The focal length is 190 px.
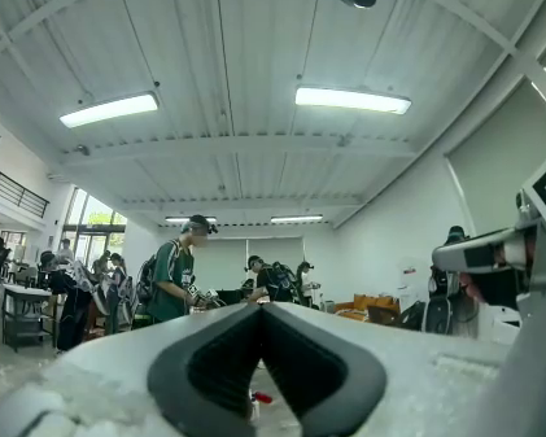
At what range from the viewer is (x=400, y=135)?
2377 mm

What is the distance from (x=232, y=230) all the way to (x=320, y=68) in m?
3.995

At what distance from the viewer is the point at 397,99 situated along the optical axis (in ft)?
4.794

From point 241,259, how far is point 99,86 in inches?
171.85

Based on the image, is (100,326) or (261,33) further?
(100,326)

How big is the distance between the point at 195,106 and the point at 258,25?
1.035 m

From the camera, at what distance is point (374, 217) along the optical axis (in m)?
3.934

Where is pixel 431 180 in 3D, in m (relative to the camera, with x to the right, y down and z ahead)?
(2.359, -0.513, 2.473)

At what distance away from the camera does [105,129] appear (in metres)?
1.772

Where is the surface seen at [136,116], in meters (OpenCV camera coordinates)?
(-1.520, -1.141, 1.714)

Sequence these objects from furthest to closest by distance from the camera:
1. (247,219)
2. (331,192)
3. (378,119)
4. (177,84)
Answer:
1. (247,219)
2. (331,192)
3. (378,119)
4. (177,84)

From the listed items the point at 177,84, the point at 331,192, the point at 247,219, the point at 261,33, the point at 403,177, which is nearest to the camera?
the point at 261,33

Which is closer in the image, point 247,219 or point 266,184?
point 266,184

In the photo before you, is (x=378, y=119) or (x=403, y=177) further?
(x=403, y=177)

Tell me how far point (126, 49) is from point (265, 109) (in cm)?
146.1

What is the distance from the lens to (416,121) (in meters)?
2.102

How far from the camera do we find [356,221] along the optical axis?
14.995 feet

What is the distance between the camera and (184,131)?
2.069 metres

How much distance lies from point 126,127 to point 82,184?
1.754 metres

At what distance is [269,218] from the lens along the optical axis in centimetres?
469.4

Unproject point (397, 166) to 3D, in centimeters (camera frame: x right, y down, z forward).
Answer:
(207.4, -82.3, 291.2)

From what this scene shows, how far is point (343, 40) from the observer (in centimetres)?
122.2

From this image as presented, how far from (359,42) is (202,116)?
171.0cm
